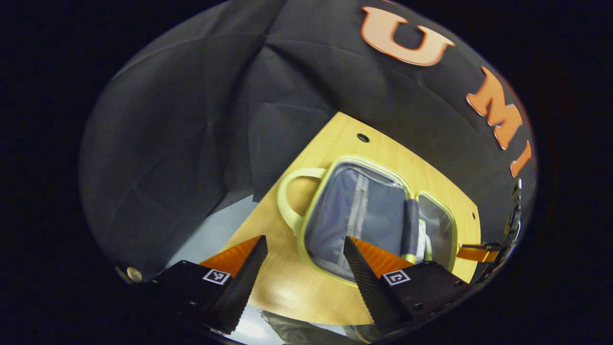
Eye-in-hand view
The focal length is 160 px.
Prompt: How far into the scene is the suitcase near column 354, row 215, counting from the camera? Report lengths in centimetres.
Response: around 25.5 centimetres

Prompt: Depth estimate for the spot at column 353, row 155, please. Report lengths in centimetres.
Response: around 32.3 centimetres

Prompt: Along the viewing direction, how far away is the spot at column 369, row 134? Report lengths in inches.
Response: around 22.3 inches

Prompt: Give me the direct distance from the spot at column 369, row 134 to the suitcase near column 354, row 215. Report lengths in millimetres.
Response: around 449 millimetres

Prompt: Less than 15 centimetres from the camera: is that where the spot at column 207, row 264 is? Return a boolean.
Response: true

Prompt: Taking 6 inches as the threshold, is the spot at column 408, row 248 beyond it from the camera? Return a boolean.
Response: true

